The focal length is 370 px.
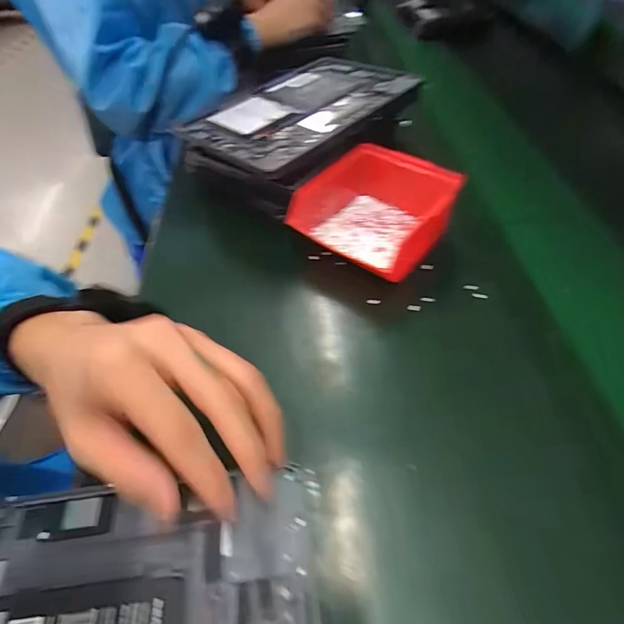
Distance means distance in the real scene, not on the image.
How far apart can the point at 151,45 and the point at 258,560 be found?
603 mm

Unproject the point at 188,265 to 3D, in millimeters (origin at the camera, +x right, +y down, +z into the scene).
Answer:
(-185, -69, 556)

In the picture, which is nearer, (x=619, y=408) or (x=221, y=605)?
(x=221, y=605)

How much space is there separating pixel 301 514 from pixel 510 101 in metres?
1.230

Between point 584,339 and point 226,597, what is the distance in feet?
1.642

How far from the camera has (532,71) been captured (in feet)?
3.162

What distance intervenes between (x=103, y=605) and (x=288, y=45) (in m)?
0.714

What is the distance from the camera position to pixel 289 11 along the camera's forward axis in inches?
22.94

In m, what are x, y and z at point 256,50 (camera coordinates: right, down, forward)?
(-0.085, -0.404, 0.575)

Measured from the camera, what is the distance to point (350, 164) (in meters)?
0.407

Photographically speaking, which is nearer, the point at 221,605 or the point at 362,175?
the point at 221,605

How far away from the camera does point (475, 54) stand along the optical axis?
874 millimetres

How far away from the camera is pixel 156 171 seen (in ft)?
2.185

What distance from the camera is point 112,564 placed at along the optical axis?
18.9 cm

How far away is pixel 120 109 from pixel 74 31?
9.5 cm

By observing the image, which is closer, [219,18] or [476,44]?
[219,18]

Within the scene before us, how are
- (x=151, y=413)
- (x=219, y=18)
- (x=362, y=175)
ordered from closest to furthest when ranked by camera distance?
(x=151, y=413)
(x=362, y=175)
(x=219, y=18)

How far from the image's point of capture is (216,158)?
410mm

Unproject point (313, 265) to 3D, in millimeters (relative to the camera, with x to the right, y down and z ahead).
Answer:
(2, -50, 399)

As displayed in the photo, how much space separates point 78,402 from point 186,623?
11.5cm

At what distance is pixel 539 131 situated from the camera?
116.4cm

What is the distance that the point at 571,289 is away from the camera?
0.465 metres

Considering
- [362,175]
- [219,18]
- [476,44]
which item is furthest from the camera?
[476,44]
